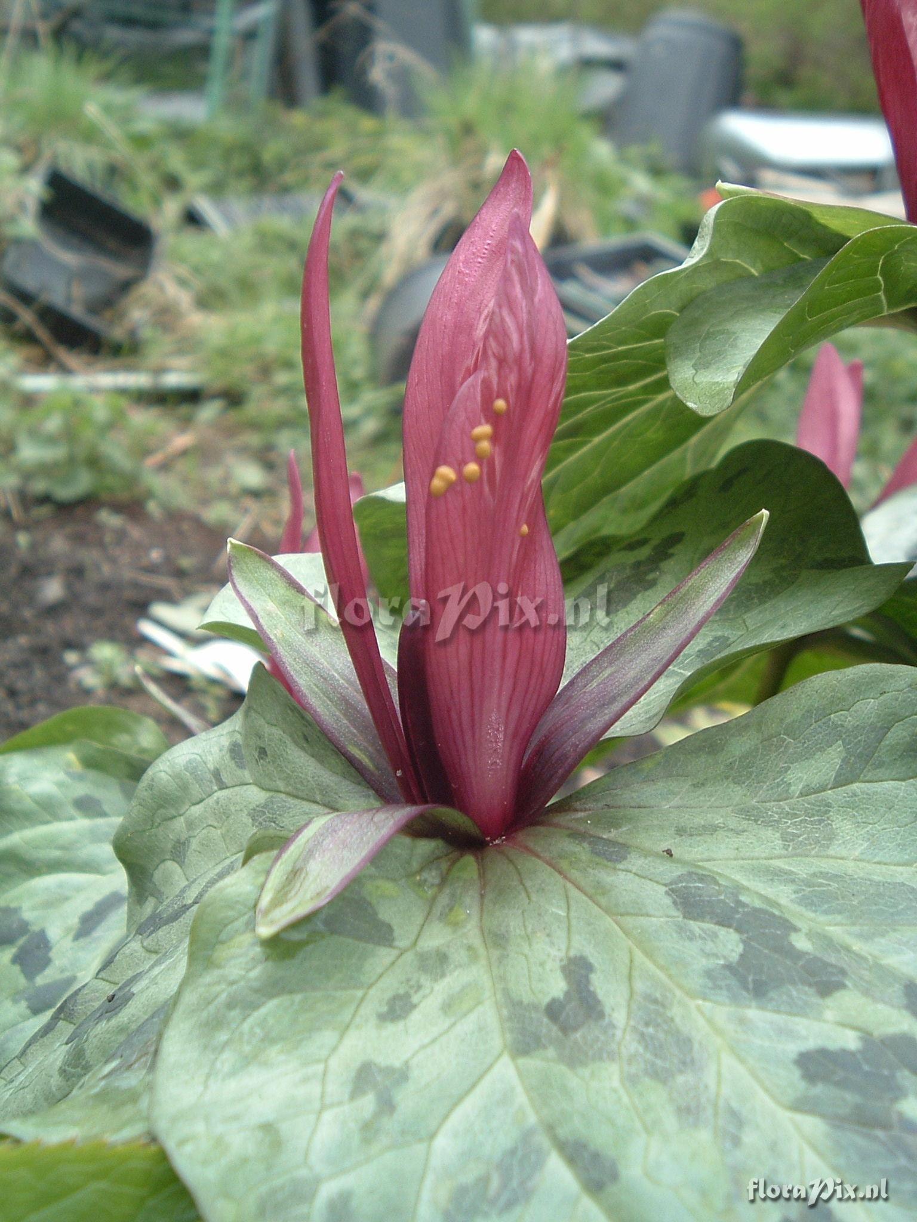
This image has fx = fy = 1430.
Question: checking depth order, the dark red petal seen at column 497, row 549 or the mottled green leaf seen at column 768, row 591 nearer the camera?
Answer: dark red petal

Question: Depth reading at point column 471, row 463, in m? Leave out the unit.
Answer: 0.145

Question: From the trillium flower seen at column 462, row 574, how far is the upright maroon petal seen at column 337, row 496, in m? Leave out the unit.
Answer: 0.016

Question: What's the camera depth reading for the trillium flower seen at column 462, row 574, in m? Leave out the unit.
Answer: 0.150

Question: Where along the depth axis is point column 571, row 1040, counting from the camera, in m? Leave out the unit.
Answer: 0.135

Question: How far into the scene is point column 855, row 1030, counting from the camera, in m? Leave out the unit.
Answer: 0.135

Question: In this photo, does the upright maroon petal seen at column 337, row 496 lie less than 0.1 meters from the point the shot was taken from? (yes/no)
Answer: No

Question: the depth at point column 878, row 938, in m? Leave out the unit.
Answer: 0.142

